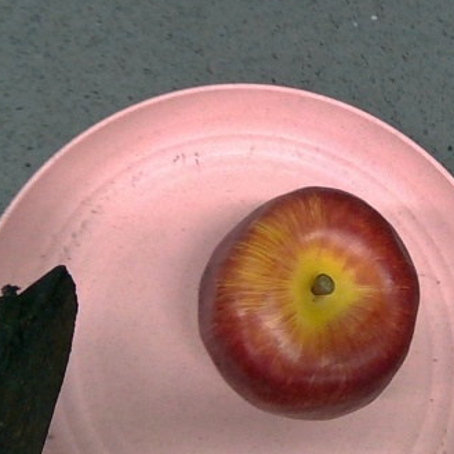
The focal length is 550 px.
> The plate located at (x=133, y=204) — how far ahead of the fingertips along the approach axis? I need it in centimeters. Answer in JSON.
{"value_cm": 13.9}
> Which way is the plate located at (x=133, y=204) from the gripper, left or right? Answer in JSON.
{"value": "left"}
